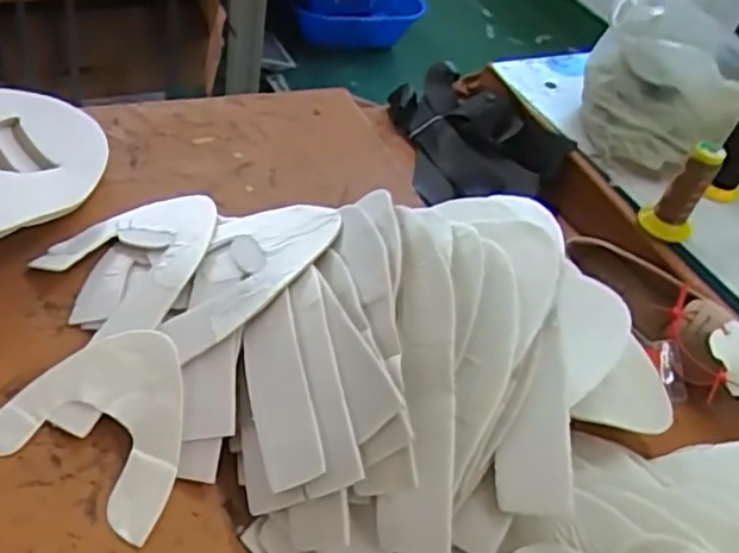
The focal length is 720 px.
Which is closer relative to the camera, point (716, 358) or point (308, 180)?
point (716, 358)

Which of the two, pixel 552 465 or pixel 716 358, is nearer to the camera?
pixel 552 465

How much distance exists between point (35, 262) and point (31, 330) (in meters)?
0.087

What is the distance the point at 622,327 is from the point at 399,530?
0.276 m

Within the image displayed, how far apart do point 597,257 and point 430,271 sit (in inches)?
12.86

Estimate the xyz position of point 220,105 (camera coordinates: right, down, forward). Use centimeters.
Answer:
(-21.7, -25.0, 102.6)

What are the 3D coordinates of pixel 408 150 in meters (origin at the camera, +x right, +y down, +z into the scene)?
(0.056, -0.183, 1.050)

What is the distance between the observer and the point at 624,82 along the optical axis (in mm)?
966

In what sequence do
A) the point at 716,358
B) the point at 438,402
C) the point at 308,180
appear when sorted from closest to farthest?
the point at 438,402, the point at 716,358, the point at 308,180

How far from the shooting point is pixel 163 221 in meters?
0.807

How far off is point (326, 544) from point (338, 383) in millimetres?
126

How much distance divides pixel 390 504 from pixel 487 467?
0.084m

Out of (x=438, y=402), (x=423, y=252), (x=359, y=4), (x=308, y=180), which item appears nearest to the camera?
(x=438, y=402)

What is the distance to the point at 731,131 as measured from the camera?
0.944 metres

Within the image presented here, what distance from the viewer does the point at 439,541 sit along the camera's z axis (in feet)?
1.803

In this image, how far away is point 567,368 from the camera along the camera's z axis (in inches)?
25.22

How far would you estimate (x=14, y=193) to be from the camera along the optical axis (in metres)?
0.721

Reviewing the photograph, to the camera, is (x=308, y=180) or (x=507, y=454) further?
(x=308, y=180)

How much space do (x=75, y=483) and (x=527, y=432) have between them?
0.386 meters

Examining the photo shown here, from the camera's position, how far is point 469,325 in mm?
613

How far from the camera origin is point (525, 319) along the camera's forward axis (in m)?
0.621

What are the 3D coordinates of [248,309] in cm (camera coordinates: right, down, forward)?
(-11.3, 3.1, 65.6)

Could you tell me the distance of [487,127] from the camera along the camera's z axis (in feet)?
3.456
